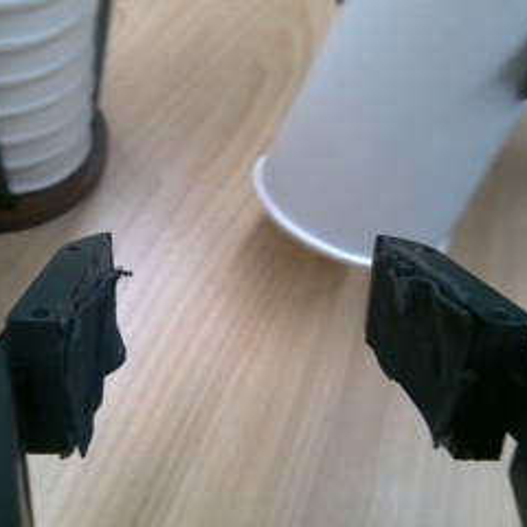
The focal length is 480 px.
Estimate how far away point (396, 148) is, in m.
0.16
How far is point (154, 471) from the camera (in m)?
0.17
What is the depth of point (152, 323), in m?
0.20
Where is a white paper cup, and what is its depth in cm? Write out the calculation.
Position in the image: (402, 115)
Endpoints: (317, 61), (493, 155)
Span in pixels = √((493 - 317)² + (155 - 61)²) = 200 px
Real span ≈ 6.7 cm
Distance from the camera = focal length · real span / span in pixels = 480 · 6.7 / 200 = 16.1 cm
